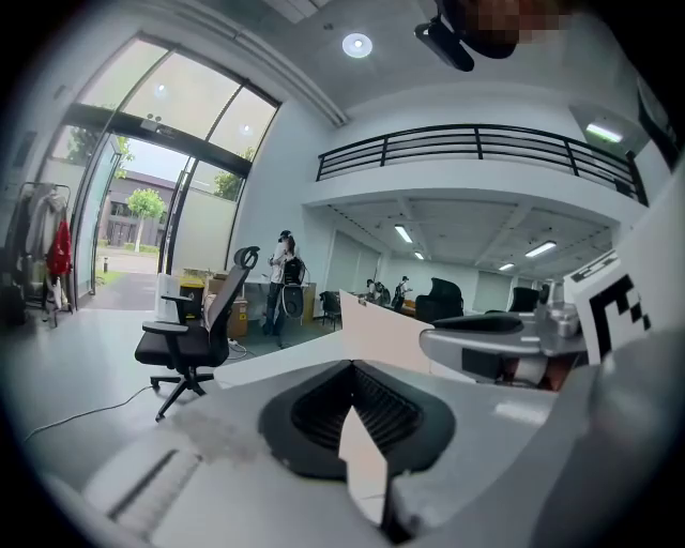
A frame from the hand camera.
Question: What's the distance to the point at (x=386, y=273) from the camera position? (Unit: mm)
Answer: 5236 mm, roughly.

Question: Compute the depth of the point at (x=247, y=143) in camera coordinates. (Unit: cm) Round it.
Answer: Approximately 216 cm.

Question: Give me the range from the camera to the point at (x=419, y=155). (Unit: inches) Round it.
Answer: The depth is 78 in.

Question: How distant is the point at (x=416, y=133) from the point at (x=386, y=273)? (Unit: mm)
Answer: approx 3956 mm

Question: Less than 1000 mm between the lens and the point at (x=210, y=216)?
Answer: No.

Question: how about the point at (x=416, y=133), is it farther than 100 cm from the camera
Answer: Yes.

